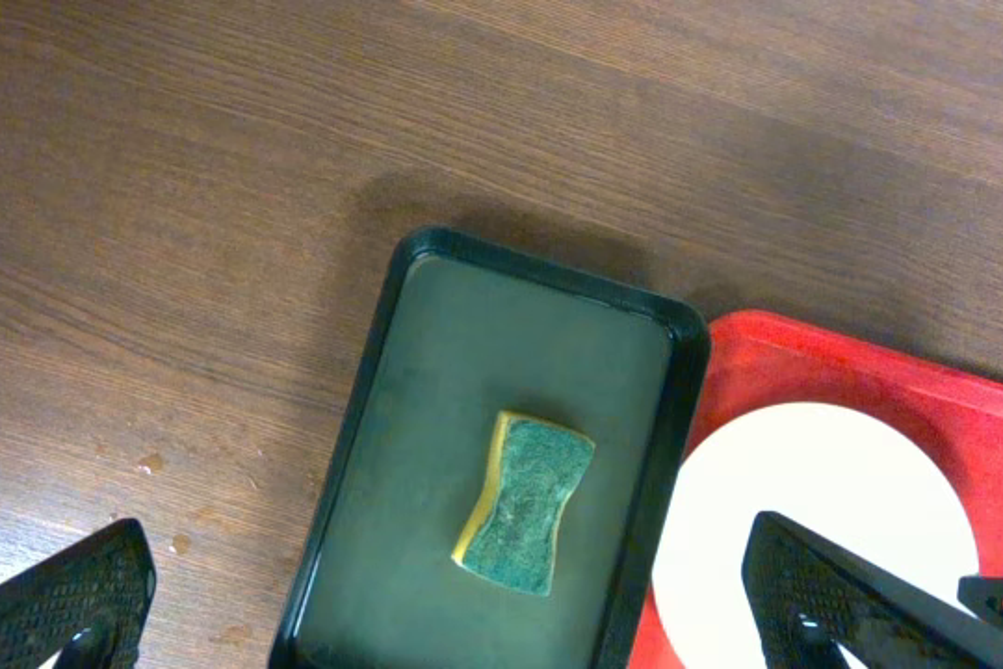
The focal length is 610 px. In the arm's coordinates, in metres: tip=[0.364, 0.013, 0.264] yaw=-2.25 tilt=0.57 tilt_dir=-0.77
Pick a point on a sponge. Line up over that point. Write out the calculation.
Sponge: pixel (539, 454)
Where the gripper would land: (424, 439)
Gap right in the picture ≈ 0.065 m
Gap up in the picture ≈ -0.006 m
Picture right, in the arm's axes = (cos(yaw), sin(yaw)) = (cos(-2.25), sin(-2.25)) = (-0.628, -0.778)
Picture up, in the arm's axes = (-sin(yaw), cos(yaw)) = (0.778, -0.628)
Move = gap right × picture right + gap up × picture up = 0.065 × (-0.628, -0.778) + (-0.006) × (0.778, -0.628) = (-0.045, -0.047) m
Goal = tip + move = (0.364, 0.013) + (-0.045, -0.047) = (0.319, -0.034) m
Distance to move = √((-0.045)² + (-0.047)²) = 0.065 m
Lined up to begin with (within 0.02 m)? 0.065 ≥ 0.02, so no
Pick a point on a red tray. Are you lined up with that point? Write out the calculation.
Red tray: pixel (782, 361)
Where the gripper would land: (424, 439)
Gap right in the picture ≈ 0.228 m
Gap up in the picture ≈ 0.050 m
Picture right, in the arm's axes = (cos(yaw), sin(yaw)) = (cos(-2.25), sin(-2.25)) = (-0.628, -0.778)
Picture up, in the arm's axes = (-sin(yaw), cos(yaw)) = (0.778, -0.628)
Move = gap right × picture right + gap up × picture up = 0.228 × (-0.628, -0.778) + 0.050 × (0.778, -0.628) = (-0.104, -0.209) m
Goal = tip + move = (0.364, 0.013) + (-0.104, -0.209) = (0.260, -0.196) m
Distance to move = √((-0.104)² + (-0.209)²) = 0.233 m
Lined up (within 0.02 m)? 0.233 ≥ 0.02, so no
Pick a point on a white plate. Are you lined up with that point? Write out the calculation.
White plate: pixel (805, 461)
Where the gripper would land: (424, 439)
Gap right in the picture ≈ 0.236 m
Gap up in the picture ≈ -0.012 m
Picture right, in the arm's axes = (cos(yaw), sin(yaw)) = (cos(-2.25), sin(-2.25)) = (-0.628, -0.778)
Picture up, in the arm's axes = (-sin(yaw), cos(yaw)) = (0.778, -0.628)
Move = gap right × picture right + gap up × picture up = 0.236 × (-0.628, -0.778) + (-0.012) × (0.778, -0.628) = (-0.158, -0.176) m
Goal = tip + move = (0.364, 0.013) + (-0.158, -0.176) = (0.206, -0.163) m
Distance to move = √((-0.158)² + (-0.176)²) = 0.237 m
Lined up (within 0.02 m)? 0.237 ≥ 0.02, so no
